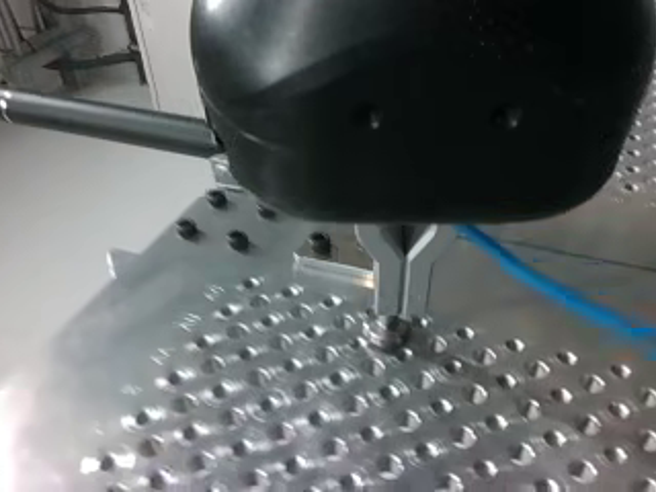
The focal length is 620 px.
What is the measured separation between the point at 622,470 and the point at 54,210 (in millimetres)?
1623

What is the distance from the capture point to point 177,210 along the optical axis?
1.586m

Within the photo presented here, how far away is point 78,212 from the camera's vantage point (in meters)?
1.600

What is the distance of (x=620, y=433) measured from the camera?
8.39 inches

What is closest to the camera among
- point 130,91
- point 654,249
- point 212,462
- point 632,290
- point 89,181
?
point 212,462

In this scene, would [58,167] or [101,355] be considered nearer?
[101,355]

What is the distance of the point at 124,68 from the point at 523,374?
2.158 meters

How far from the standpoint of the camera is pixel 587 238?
30.3 cm

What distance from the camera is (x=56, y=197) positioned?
5.433 ft

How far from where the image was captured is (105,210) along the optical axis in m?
1.600

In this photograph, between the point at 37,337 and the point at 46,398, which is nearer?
the point at 46,398

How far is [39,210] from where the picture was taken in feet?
5.292

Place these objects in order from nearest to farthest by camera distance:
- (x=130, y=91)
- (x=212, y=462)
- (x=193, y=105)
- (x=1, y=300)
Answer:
(x=212, y=462)
(x=1, y=300)
(x=193, y=105)
(x=130, y=91)

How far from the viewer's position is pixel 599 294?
10.65 inches

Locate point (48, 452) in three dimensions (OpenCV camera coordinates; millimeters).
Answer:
(-97, 71, 219)

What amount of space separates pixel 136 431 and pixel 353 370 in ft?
0.270

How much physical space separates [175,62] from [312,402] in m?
1.729

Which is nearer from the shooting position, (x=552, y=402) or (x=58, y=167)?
(x=552, y=402)

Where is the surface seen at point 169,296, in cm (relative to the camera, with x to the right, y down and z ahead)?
(-7.1, 2.3, 28.3)

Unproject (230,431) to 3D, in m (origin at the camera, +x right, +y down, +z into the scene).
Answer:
(-0.035, 0.066, 0.222)

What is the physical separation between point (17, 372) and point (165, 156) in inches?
63.39

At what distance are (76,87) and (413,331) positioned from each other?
217.4 centimetres

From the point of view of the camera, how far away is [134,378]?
0.803ft
